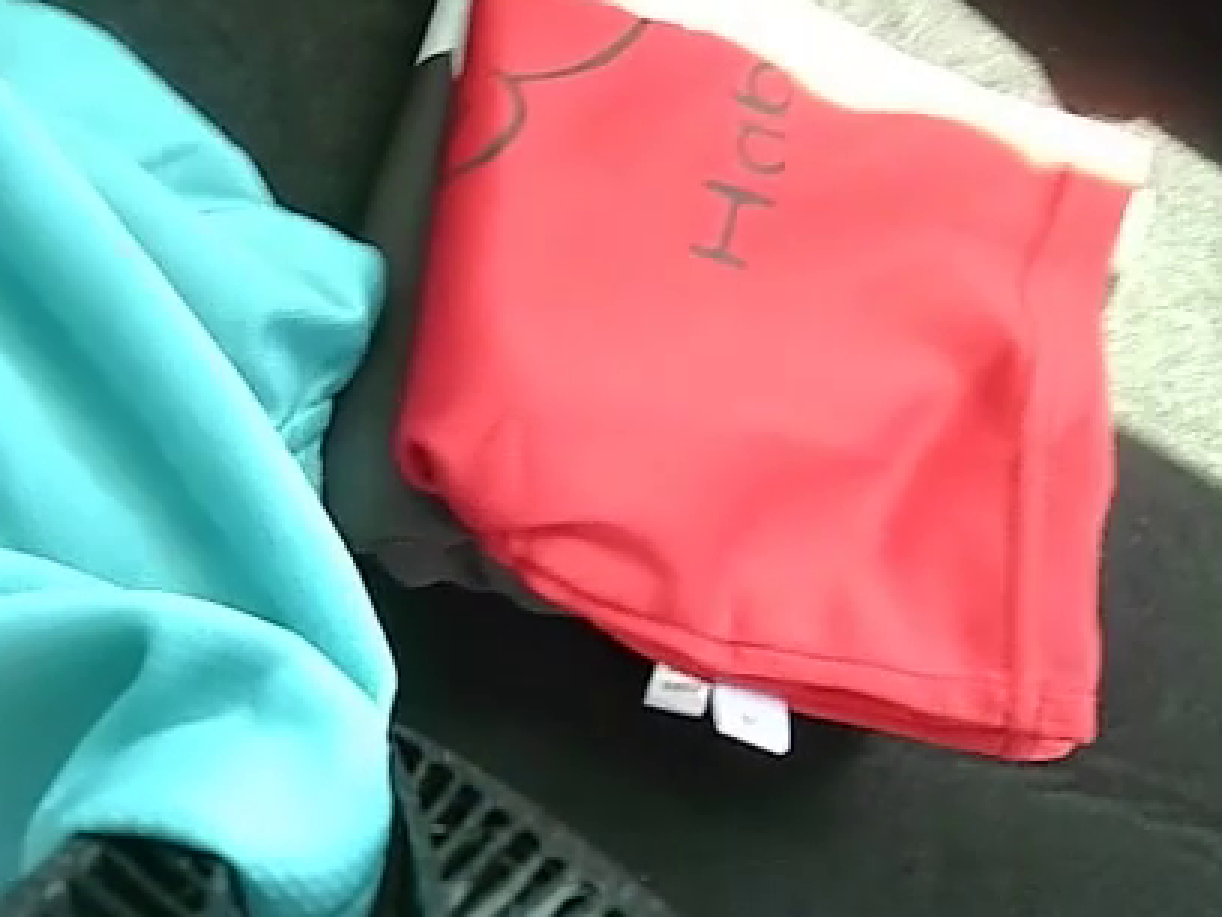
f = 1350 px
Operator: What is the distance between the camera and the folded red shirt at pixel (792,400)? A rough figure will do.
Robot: 0.27 m
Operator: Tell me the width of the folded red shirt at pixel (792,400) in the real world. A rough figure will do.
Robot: 0.17 m
